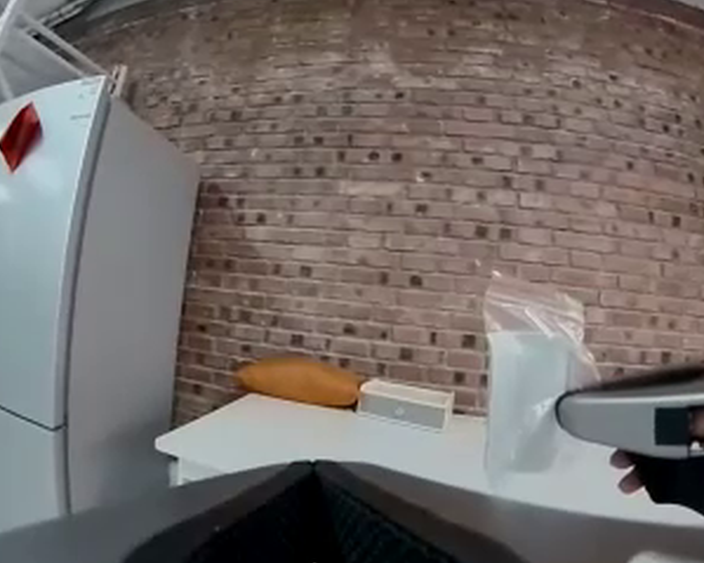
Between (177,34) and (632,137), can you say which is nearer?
(632,137)

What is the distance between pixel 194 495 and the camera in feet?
0.257

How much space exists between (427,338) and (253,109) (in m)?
1.060

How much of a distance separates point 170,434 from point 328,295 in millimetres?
669

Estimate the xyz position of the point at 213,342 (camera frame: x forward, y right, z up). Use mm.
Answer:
(1202, -496, -220)

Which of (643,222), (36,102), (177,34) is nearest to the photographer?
(36,102)

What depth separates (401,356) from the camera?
112.3 centimetres

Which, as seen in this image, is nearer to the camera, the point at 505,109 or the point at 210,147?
the point at 505,109

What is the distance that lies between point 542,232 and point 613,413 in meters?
1.093

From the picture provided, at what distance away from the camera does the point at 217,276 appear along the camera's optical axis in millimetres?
1222

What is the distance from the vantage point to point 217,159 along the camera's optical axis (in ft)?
4.165

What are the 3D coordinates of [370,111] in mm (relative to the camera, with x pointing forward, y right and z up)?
(1214, 74, 608)

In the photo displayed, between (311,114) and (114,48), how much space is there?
4.045ft

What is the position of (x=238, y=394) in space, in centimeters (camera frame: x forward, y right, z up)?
(117.4, -39.5, -40.0)

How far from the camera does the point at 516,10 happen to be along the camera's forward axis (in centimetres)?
119.1

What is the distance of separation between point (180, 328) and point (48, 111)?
2.739 ft

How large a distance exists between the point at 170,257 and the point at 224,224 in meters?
0.248

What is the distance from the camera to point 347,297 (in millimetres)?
1161

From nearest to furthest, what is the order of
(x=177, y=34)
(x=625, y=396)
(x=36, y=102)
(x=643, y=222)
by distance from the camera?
(x=625, y=396) < (x=36, y=102) < (x=643, y=222) < (x=177, y=34)

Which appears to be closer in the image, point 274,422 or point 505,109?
point 274,422

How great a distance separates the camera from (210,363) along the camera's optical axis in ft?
3.923

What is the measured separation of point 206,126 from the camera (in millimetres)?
1291

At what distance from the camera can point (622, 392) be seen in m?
0.164
